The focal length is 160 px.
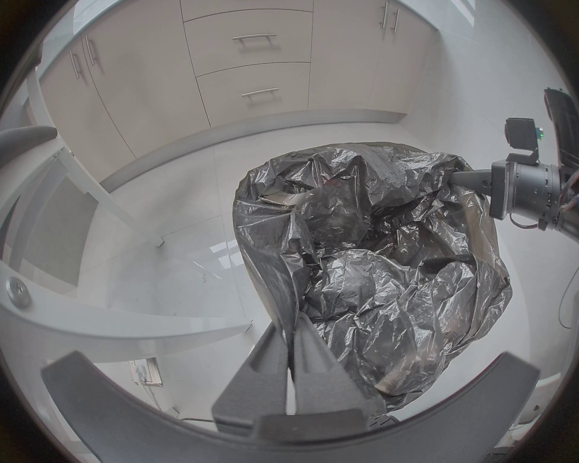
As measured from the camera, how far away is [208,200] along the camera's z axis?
49.1cm

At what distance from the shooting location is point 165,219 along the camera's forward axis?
0.454 meters

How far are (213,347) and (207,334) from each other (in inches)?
8.51

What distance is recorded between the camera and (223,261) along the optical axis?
0.389 meters

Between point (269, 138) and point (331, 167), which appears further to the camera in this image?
point (269, 138)

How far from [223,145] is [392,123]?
1167 millimetres

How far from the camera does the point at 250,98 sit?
1.655 ft

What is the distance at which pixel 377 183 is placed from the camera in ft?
0.416

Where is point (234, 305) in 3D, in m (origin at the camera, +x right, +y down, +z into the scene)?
(-0.128, 0.173, 0.335)

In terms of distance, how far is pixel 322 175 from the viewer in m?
0.121

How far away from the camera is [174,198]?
501mm

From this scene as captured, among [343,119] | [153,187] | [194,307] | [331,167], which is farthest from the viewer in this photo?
[343,119]

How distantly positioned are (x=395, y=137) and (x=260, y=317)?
45.09 inches

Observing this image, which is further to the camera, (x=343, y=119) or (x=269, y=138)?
(x=343, y=119)

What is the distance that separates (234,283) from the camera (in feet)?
1.184

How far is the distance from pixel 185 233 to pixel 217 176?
25.4 cm

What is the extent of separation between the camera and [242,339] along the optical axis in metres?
0.295

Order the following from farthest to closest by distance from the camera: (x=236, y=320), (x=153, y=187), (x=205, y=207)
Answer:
(x=153, y=187)
(x=205, y=207)
(x=236, y=320)

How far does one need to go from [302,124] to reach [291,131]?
9.0cm

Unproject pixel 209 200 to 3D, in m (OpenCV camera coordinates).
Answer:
(-0.273, -0.107, 0.491)

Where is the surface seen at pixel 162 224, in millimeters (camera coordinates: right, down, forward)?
(-433, -26, 444)

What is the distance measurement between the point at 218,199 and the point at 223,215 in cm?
7.2

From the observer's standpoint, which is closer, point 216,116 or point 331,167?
point 331,167
